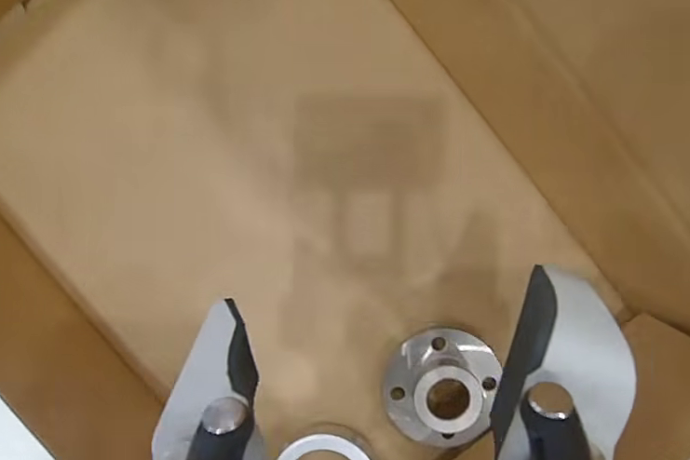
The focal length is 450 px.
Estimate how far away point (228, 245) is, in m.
0.217
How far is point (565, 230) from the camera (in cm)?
21.7
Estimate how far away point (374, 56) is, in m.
0.211
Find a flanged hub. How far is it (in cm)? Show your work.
Position in the image: (414, 366)
Opposite edges: (425, 445), (454, 329)
Apparent size = √((454 − 425)² + (445 − 329)²) = 120 px
Physical size ≈ 6.0 cm
Depth = focal length × physical size ÷ apparent size = 450 × 6.0 ÷ 120 = 22.5 cm
